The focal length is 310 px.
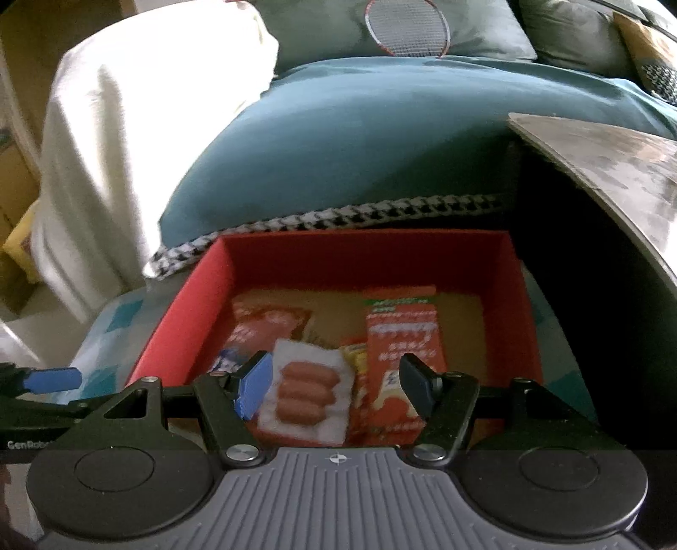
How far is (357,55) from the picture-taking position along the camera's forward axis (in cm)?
60.0

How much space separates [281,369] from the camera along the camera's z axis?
0.822ft

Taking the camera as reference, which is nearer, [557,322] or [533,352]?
[533,352]

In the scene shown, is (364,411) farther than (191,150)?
No

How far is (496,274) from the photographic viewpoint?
253 mm

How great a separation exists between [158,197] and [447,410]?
317 mm

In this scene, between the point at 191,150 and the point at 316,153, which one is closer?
the point at 316,153

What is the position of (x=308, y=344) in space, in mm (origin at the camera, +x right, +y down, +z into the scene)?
(-25, 50, 267)

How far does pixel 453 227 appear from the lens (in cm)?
31.6

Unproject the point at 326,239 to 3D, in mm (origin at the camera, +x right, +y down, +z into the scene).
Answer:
(-11, -42, 286)

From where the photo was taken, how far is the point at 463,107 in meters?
0.258

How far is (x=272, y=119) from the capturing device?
295 mm

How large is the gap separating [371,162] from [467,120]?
106mm

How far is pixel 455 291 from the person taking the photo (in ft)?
0.948

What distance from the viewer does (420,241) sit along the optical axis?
264mm

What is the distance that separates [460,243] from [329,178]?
0.431 feet

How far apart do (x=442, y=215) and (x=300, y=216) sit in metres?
0.144

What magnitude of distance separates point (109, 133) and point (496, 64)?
0.647 m

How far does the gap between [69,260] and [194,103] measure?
12.08 inches

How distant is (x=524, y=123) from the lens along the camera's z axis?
22.0 centimetres

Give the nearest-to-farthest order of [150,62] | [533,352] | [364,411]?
[533,352] < [364,411] < [150,62]

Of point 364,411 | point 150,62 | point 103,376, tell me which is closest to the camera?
point 364,411

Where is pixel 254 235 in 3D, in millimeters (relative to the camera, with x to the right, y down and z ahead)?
(-82, -51, 304)
